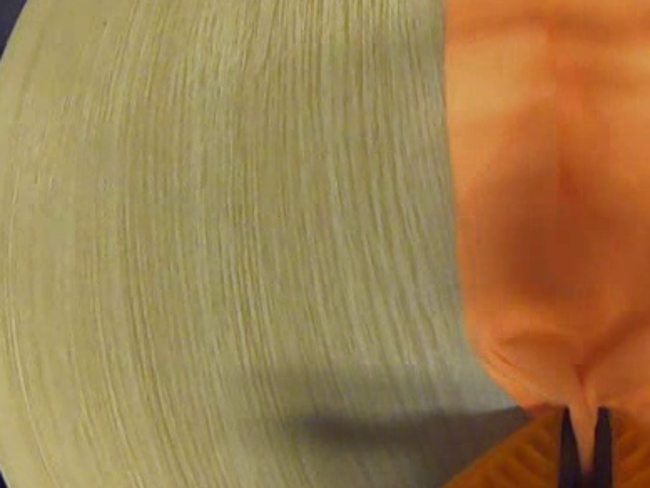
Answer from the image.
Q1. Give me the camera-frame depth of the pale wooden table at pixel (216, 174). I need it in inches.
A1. 8.2

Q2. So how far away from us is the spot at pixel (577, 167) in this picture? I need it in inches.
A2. 5.8

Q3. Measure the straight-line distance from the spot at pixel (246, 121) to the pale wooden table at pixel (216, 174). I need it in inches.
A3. 1.0

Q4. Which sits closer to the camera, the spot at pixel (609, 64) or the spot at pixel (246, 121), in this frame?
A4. spot at pixel (609, 64)

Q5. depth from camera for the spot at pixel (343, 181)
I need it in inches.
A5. 7.1

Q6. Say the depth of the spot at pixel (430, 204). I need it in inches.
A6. 6.5

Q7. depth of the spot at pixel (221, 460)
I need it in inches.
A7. 7.6

